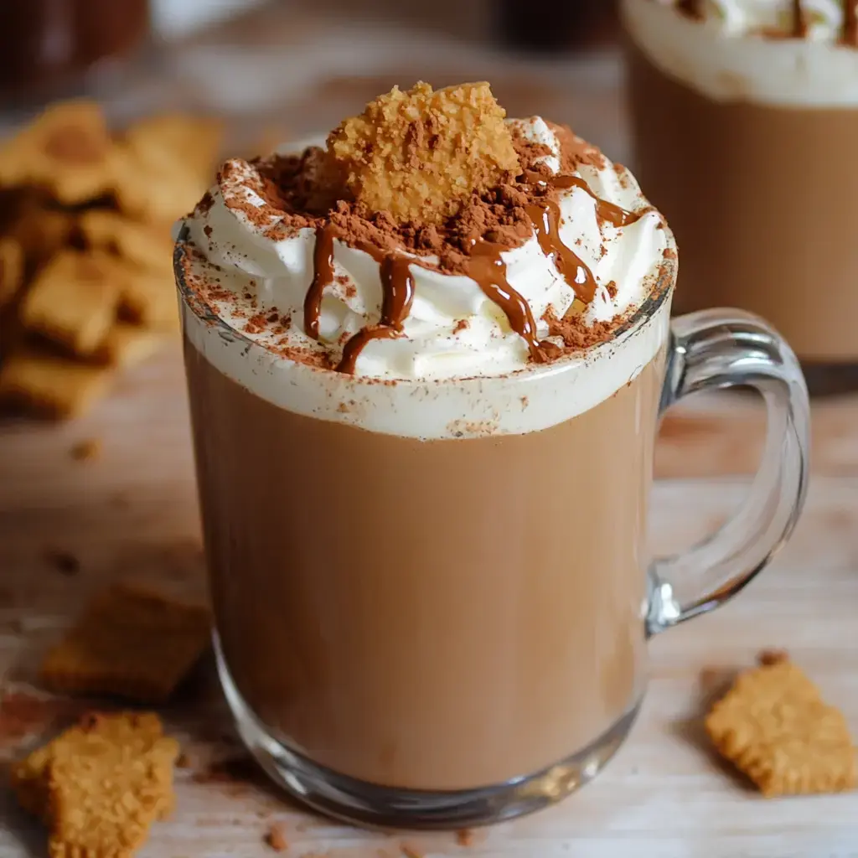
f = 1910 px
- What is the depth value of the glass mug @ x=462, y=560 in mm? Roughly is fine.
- 331 mm
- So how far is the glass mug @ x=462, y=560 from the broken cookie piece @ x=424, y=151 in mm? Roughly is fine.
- 71 mm
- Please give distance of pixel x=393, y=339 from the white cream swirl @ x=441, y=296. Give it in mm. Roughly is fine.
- 11 mm
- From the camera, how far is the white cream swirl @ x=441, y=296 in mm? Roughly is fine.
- 313 mm
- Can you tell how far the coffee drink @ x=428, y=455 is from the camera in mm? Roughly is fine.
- 318 mm
